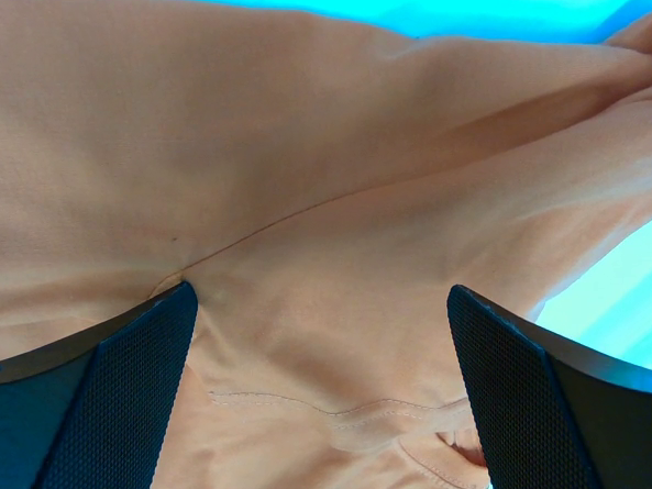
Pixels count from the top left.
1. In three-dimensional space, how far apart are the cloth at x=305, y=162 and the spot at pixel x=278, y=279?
The estimated distance from the spot at pixel x=278, y=279 to the cloth at x=305, y=162 is 4.4cm.
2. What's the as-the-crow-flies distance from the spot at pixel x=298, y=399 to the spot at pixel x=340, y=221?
The segment joining the spot at pixel x=298, y=399 and the spot at pixel x=340, y=221 has a length of 8.6cm.
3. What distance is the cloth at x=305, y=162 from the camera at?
Seen from the camera, the cloth at x=305, y=162 lies at a depth of 13.1cm.
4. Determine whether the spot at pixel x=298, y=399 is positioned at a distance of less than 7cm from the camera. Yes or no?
no
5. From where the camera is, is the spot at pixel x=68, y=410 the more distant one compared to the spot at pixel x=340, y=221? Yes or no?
no
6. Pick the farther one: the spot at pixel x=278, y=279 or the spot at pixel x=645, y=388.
Between the spot at pixel x=278, y=279 and the spot at pixel x=645, y=388, the more distant from the lens is the spot at pixel x=278, y=279.
